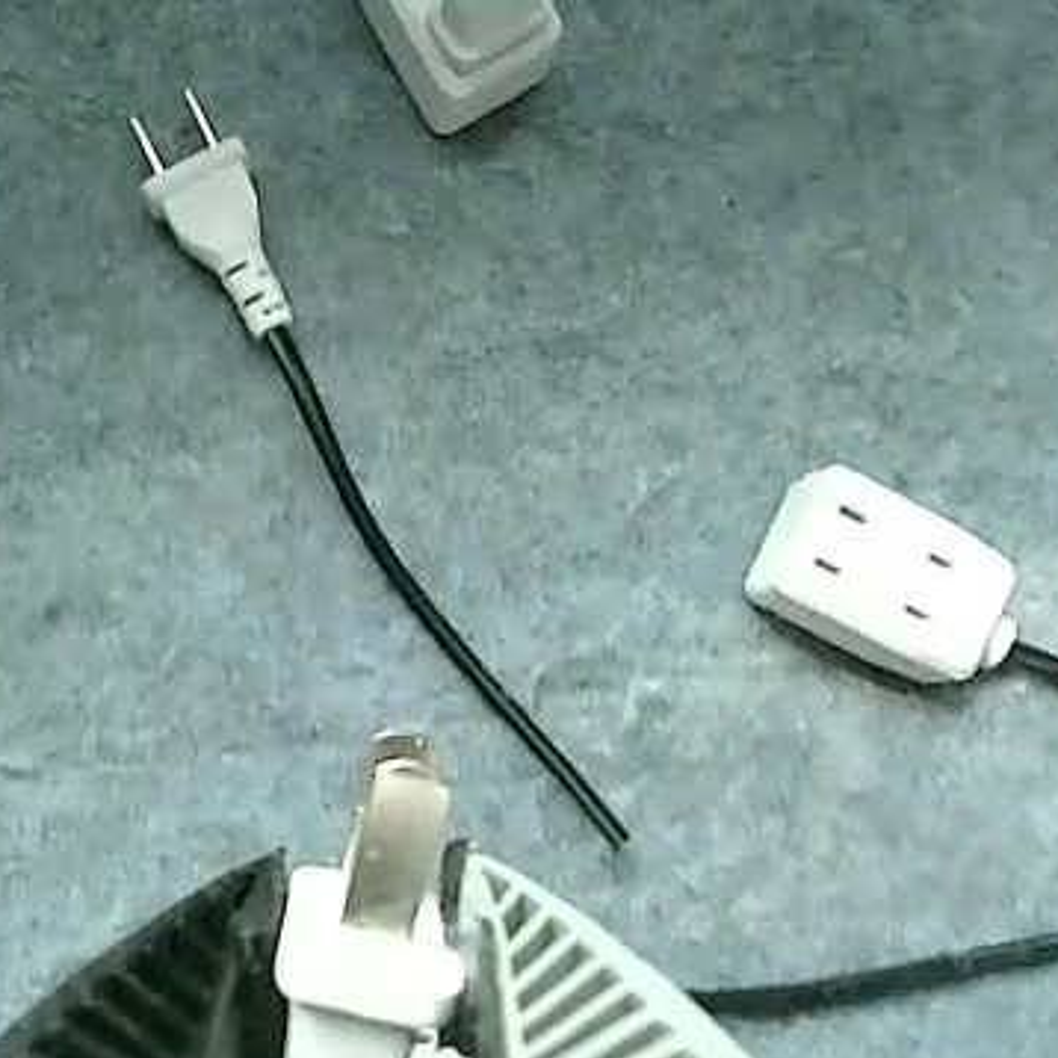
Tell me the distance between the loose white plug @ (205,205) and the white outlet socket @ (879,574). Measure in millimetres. 154 millimetres
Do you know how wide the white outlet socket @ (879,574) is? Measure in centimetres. 3.2 centimetres
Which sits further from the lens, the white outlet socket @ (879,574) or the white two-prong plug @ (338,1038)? the white outlet socket
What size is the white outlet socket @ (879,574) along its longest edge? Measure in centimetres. 5.3 centimetres
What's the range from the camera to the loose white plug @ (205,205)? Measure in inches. 10.6 inches
